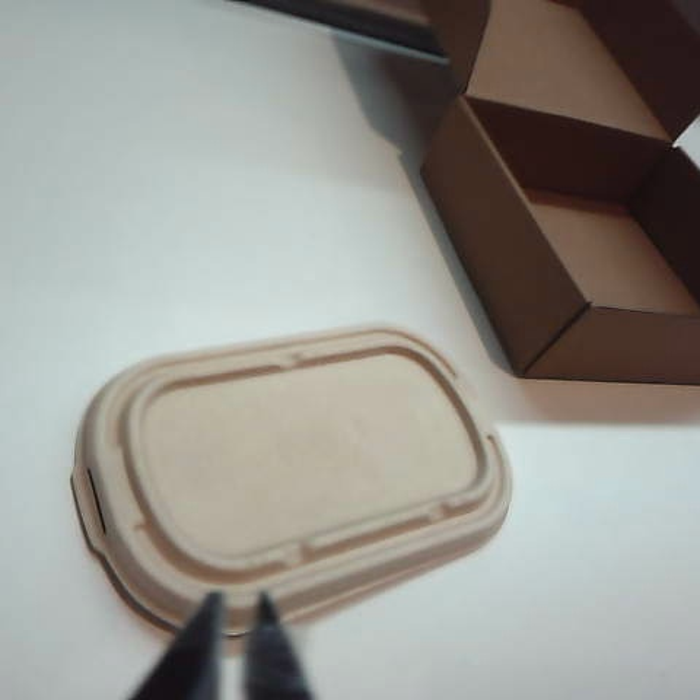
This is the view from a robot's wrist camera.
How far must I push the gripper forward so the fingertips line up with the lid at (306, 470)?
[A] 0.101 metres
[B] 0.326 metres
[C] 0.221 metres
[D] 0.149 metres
D
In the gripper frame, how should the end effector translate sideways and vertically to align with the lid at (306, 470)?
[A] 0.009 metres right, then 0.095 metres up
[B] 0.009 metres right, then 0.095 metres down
B
